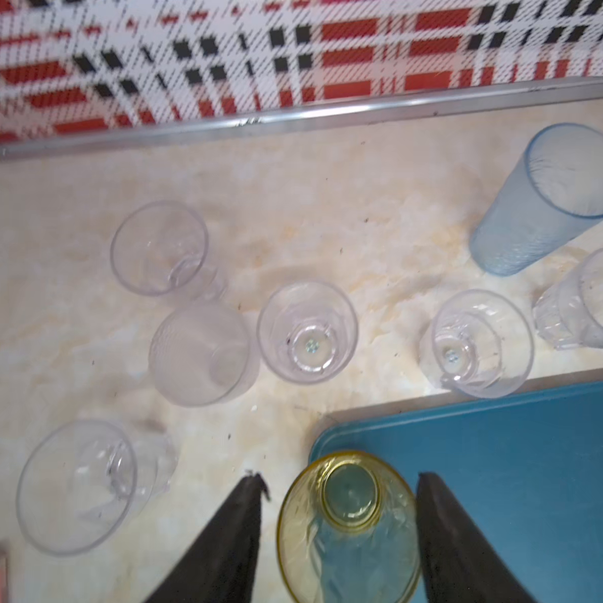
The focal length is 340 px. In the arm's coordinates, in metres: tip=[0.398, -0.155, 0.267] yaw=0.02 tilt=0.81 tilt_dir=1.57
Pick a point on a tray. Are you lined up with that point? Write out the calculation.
Tray: pixel (576, 470)
Going straight down, the gripper lands at: (334, 459)
Offset right in the picture: about 0.237 m
Offset up in the picture: about -0.021 m
Picture right, in the arm's axes = (cos(yaw), sin(yaw)) = (cos(0.02), sin(0.02)) = (1.000, 0.020)
Picture up, in the arm's axes = (-sin(yaw), cos(yaw)) = (-0.020, 1.000)
Move = offset right * picture right + offset up * picture up = 0.237 * (1.000, 0.020) + (-0.021) * (-0.020, 1.000) = (0.237, -0.016) m
New position = tip + move = (0.398, -0.155) + (0.237, -0.016) = (0.635, -0.171) m
Distance to move = sqrt(0.237^2 + (-0.016)^2) = 0.238 m
Lined up (within 0.02 m)? 0.238 >= 0.02, so no
